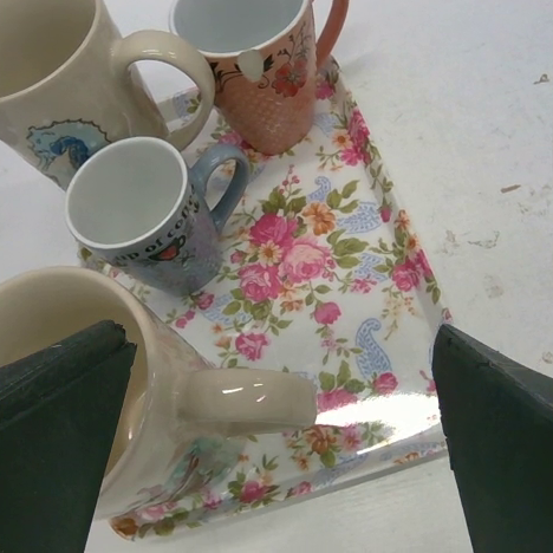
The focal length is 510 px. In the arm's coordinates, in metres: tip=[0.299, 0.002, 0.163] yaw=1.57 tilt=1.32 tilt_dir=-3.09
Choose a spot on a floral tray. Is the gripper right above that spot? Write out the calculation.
Floral tray: pixel (351, 340)
Spot straight below the gripper: (304, 374)
Offset right in the image ≈ 0.010 m
Offset up in the image ≈ 0.045 m
Image right, in the arm's axes = (cos(yaw), sin(yaw)) = (cos(1.57), sin(1.57)) = (0.001, 1.000)
Image up, in the arm's axes = (-sin(yaw), cos(yaw)) = (-1.000, 0.001)
Move = offset right × image right + offset up × image up = 0.010 × (0.001, 1.000) + 0.045 × (-1.000, 0.001) = (-0.045, 0.010) m
Goal = tip + move = (0.299, 0.002) + (-0.045, 0.010) = (0.254, 0.012) m
Length of the move = √((-0.045)² + 0.010²) = 0.046 m
Lined up (within 0.02 m)? 0.046 ≥ 0.02, so no
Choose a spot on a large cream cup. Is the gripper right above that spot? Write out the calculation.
Large cream cup: pixel (20, 323)
Spot straight below the gripper: (304, 374)
Offset right in the image ≈ -0.114 m
Offset up in the image ≈ 0.021 m
Image right, in the arm's axes = (cos(yaw), sin(yaw)) = (cos(1.57), sin(1.57)) = (0.001, 1.000)
Image up, in the arm's axes = (-sin(yaw), cos(yaw)) = (-1.000, 0.001)
Move = offset right × image right + offset up × image up = -0.114 × (0.001, 1.000) + 0.021 × (-1.000, 0.001) = (-0.021, -0.114) m
Goal = tip + move = (0.299, 0.002) + (-0.021, -0.114) = (0.278, -0.112) m
Length of the move = √((-0.021)² + (-0.114)²) = 0.116 m
Lined up (within 0.02 m)? 0.116 ≥ 0.02, so no
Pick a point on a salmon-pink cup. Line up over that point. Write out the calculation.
Salmon-pink cup: pixel (274, 92)
Spot straight below the gripper: (304, 374)
Offset right in the image ≈ -0.024 m
Offset up in the image ≈ 0.175 m
Image right, in the arm's axes = (cos(yaw), sin(yaw)) = (cos(1.57), sin(1.57)) = (0.001, 1.000)
Image up, in the arm's axes = (-sin(yaw), cos(yaw)) = (-1.000, 0.001)
Move = offset right × image right + offset up × image up = -0.024 × (0.001, 1.000) + 0.175 × (-1.000, 0.001) = (-0.175, -0.024) m
Goal = tip + move = (0.299, 0.002) + (-0.175, -0.024) = (0.124, -0.022) m
Length of the move = √((-0.175)² + (-0.024)²) = 0.177 m
Lined up to begin with (within 0.02 m)? 0.177 ≥ 0.02, so no
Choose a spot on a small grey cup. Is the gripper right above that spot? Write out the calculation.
Small grey cup: pixel (132, 205)
Spot straight below the gripper: (304, 374)
Offset right in the image ≈ -0.109 m
Offset up in the image ≈ 0.113 m
Image right, in the arm's axes = (cos(yaw), sin(yaw)) = (cos(1.57), sin(1.57)) = (0.001, 1.000)
Image up, in the arm's axes = (-sin(yaw), cos(yaw)) = (-1.000, 0.001)
Move = offset right × image right + offset up × image up = -0.109 × (0.001, 1.000) + 0.113 × (-1.000, 0.001) = (-0.113, -0.109) m
Goal = tip + move = (0.299, 0.002) + (-0.113, -0.109) = (0.186, -0.107) m
Length of the move = √((-0.113)² + (-0.109)²) = 0.157 m
Lined up (within 0.02 m)? 0.157 ≥ 0.02, so no
